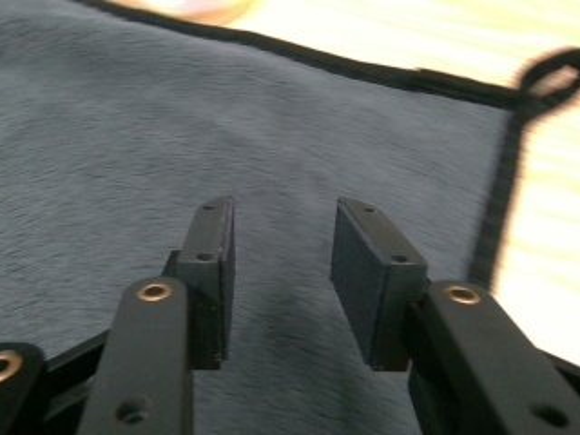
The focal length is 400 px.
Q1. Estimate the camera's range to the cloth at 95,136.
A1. About 161 millimetres.

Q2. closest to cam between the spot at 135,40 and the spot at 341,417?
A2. The spot at 341,417, by the look of it.

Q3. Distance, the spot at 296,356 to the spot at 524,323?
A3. Estimated: 74 millimetres.

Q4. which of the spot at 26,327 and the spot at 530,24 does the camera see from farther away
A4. Probably the spot at 530,24.

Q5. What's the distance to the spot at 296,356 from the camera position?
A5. Roughly 122 millimetres from the viewpoint.

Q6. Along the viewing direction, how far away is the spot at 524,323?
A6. I'd say 132 millimetres.

